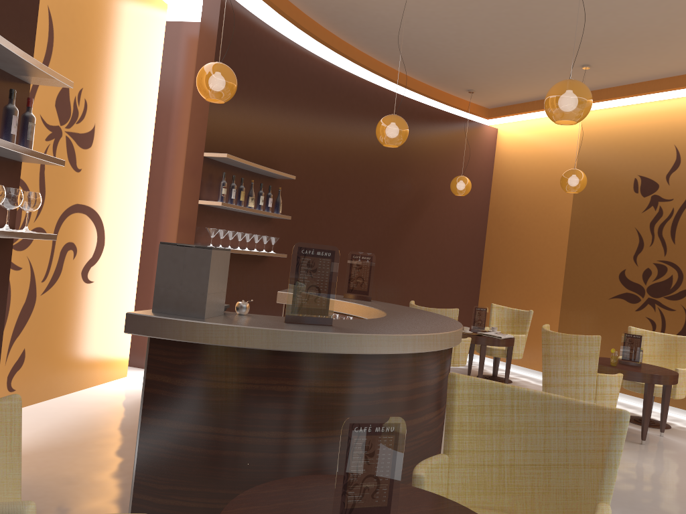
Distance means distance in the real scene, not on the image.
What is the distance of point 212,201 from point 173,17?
2511 mm

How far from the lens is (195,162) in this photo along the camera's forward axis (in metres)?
5.55

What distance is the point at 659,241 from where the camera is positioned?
741cm

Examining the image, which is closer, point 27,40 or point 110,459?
point 27,40

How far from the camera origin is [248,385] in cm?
277

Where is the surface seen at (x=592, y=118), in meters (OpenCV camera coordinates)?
(3.49, -1.95, 8.32)

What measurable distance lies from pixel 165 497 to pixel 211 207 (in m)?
3.38

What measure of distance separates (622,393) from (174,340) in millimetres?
6802

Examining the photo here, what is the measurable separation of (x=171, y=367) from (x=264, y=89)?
13.9 ft

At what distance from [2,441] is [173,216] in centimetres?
511

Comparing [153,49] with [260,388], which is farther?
[153,49]

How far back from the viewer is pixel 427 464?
2.39 m

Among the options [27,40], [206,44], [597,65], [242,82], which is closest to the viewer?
[27,40]

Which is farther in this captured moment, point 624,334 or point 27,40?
point 624,334

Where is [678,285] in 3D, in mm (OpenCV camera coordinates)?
(4055, 344, 7185)

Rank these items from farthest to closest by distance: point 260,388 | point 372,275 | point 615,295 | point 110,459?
point 615,295 → point 372,275 → point 110,459 → point 260,388

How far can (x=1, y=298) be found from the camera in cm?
333

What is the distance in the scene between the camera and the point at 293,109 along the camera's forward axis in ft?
22.3

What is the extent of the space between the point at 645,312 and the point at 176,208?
19.1ft

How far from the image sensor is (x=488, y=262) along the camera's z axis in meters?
9.60

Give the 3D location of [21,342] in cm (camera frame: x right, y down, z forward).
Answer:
(-248, 66, 458)

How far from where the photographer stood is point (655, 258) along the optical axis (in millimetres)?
7432

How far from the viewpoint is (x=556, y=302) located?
28.0ft
